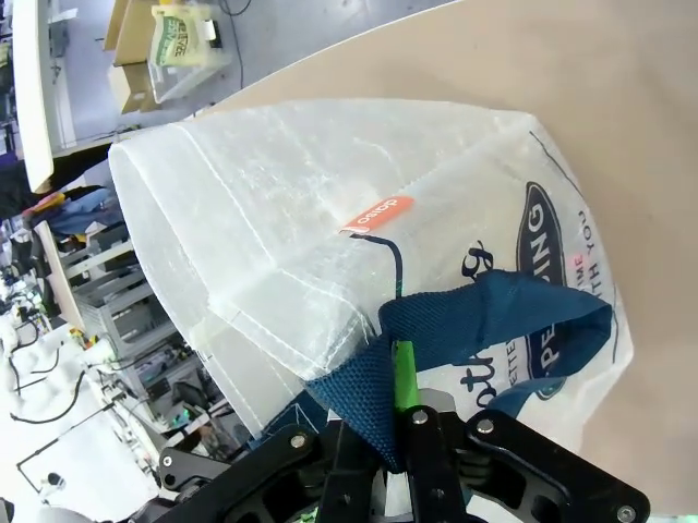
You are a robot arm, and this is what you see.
- For this image, determine the depth of the point at 460,301.
- Its depth is about 14.9cm.
- please estimate depth for the point at 551,93
- I'd estimate 27.9cm.
- Report the depth value at the navy strap handle at 491,312.
- Close to 15.6cm.
- Less than 80cm from the camera: is that where the point at 615,472 is? (Y/N)
- Y
- Where along the depth axis is the point at 247,469, counting from the camera?
- Maybe 8.7cm.
- Out of the point at 596,161 and the point at 225,35, which one is the farther away?
- The point at 225,35 is more distant.
